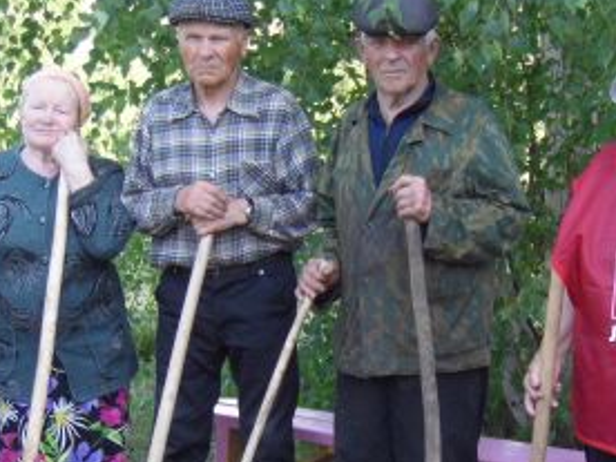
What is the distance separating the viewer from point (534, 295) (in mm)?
4768

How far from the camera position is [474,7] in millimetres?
3955

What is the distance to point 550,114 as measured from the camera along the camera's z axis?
4.90 m

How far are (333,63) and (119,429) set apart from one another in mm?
1345

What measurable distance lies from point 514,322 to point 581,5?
1729 mm

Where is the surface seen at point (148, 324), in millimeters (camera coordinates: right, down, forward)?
(-870, 513, 8022)

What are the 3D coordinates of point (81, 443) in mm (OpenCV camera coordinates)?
(-701, 657, 4533)

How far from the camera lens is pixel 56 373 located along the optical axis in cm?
450

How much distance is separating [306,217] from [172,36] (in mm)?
746

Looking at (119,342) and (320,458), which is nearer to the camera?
(119,342)

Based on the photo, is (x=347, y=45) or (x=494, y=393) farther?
(x=494, y=393)

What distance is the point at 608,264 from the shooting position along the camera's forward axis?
12.0 feet

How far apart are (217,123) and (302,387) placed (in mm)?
1774

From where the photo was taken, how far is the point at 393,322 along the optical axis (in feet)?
13.6

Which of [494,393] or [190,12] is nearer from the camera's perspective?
[190,12]

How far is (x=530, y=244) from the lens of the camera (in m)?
5.08

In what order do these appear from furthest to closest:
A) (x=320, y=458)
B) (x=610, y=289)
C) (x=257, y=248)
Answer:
(x=320, y=458)
(x=257, y=248)
(x=610, y=289)

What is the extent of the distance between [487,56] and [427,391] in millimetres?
921

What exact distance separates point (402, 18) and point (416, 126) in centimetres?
31

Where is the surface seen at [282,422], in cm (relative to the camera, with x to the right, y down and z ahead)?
(-8, 61, 466)

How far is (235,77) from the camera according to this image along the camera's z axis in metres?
4.47

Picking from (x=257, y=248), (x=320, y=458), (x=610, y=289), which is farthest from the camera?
(x=320, y=458)

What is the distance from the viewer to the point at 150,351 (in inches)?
302
